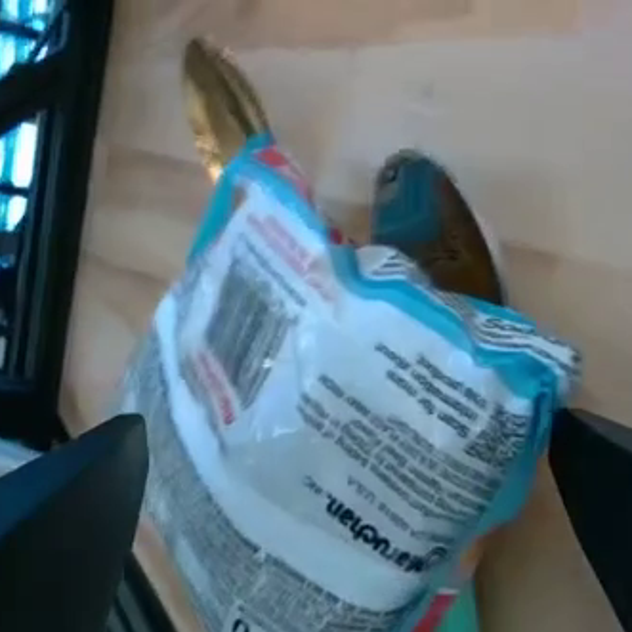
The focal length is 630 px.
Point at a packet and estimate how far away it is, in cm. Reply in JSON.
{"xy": [348, 394], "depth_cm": 10.5}
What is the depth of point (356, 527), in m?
0.106
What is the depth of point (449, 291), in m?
0.126
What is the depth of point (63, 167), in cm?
39.7
